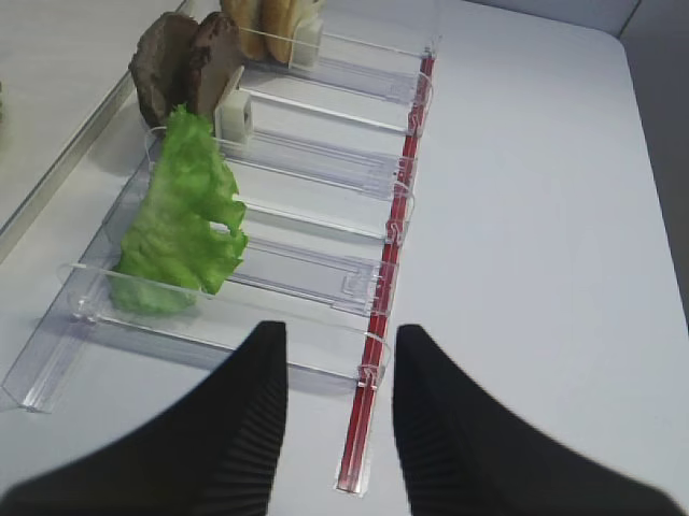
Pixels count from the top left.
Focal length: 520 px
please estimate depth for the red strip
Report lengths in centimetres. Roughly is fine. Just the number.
31
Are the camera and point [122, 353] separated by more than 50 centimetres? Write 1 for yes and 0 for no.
0
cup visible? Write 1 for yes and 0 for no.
0
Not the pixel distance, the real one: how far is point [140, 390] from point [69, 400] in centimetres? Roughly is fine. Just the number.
3
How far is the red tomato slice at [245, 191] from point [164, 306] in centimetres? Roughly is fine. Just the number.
Red tomato slice not found.
